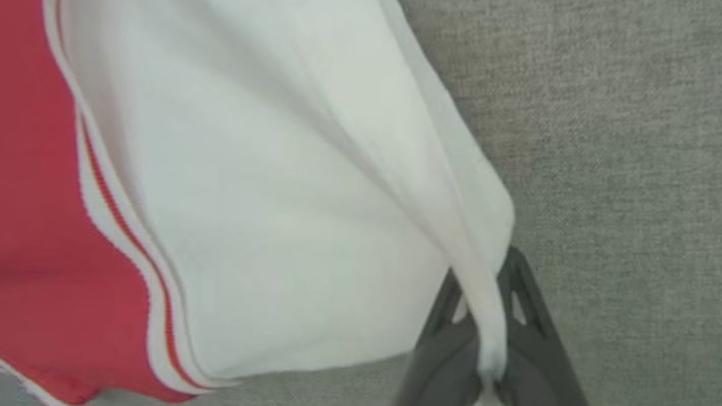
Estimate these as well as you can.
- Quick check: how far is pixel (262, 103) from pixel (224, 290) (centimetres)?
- 5.5 centimetres
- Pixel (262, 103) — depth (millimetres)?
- 130 millimetres
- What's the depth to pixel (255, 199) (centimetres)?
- 13.9 centimetres
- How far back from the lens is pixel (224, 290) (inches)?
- 5.9 inches
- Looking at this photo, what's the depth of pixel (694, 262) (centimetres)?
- 11.0 centimetres
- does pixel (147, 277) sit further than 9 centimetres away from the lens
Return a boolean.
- true
